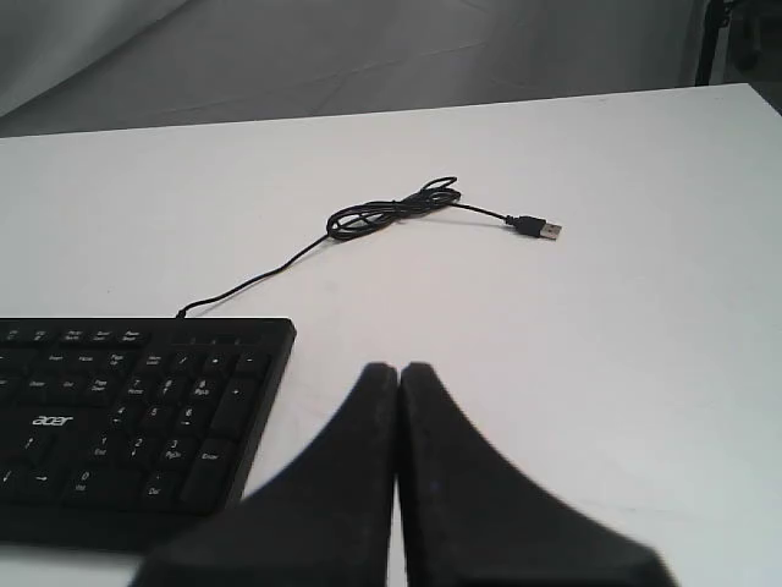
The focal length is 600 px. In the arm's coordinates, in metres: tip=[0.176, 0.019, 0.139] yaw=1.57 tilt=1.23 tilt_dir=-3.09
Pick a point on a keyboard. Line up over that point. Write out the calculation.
Keyboard: at (136, 405)
Spot straight below the gripper: below the picture
Offset right in the picture ≈ -0.154 m
Offset up in the picture ≈ 0.131 m
Picture right, in the arm's axes = (cos(yaw), sin(yaw)) = (cos(1.57), sin(1.57)) = (0.001, 1.000)
Picture up, in the arm's axes = (-sin(yaw), cos(yaw)) = (-1.000, 0.001)
Move = offset right * picture right + offset up * picture up = -0.154 * (0.001, 1.000) + 0.131 * (-1.000, 0.001) = (-0.131, -0.154) m
Goal = tip + move = (0.176, 0.019) + (-0.131, -0.154) = (0.045, -0.135) m
Length of the move = sqrt((-0.131)^2 + (-0.154)^2) = 0.202 m
Lined up before the move (within 0.02 m)? 0.202 >= 0.02, so no
